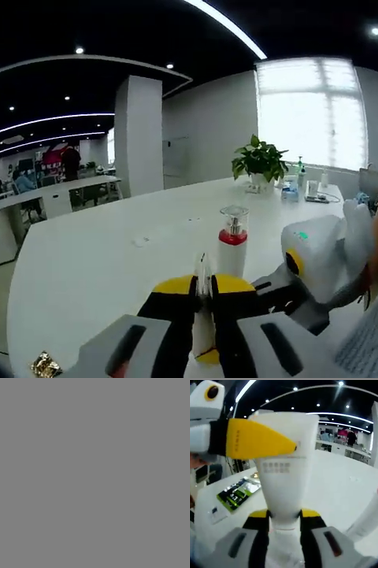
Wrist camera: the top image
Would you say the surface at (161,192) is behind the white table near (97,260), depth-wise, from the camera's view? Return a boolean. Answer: True
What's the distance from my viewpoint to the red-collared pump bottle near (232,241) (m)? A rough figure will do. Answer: Around 0.23 m.
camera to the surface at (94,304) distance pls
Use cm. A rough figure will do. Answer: About 22 cm.
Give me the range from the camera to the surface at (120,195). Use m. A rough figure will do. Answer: Maybe 2.67 m.
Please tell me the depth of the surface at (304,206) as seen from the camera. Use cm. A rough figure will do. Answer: Somewhere near 69 cm.
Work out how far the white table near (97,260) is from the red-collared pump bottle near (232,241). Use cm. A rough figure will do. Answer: About 35 cm.
